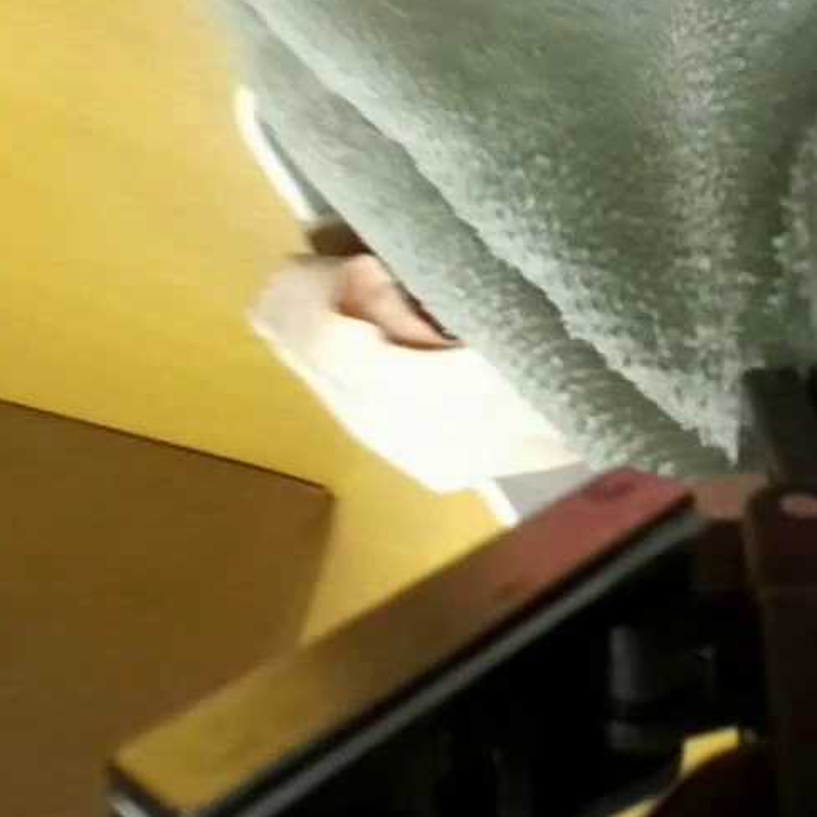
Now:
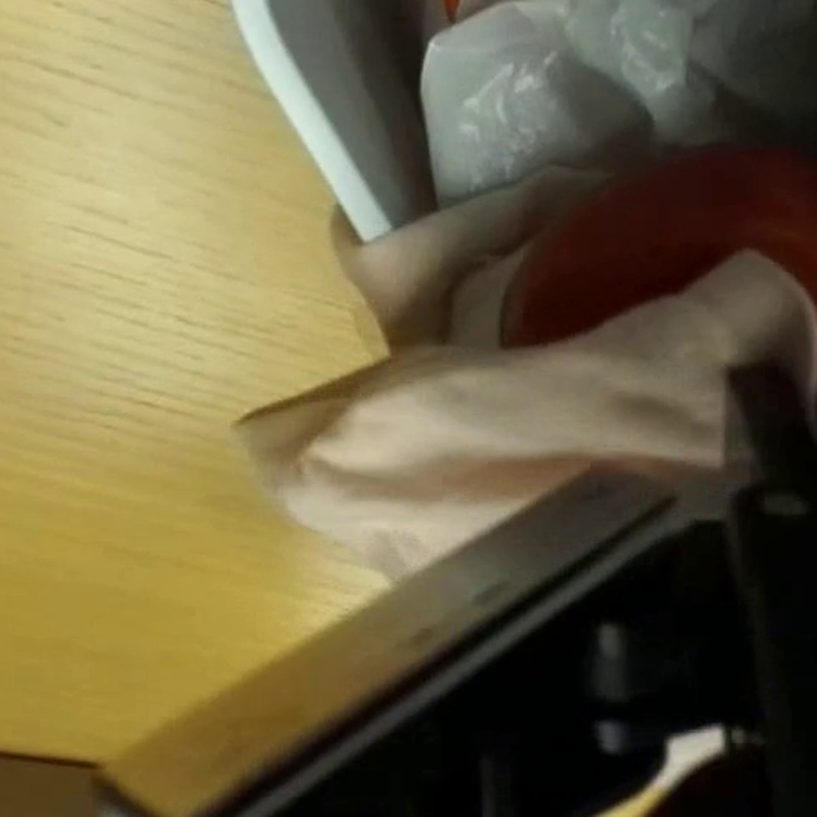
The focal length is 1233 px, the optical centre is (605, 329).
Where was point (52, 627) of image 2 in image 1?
[221, 380]
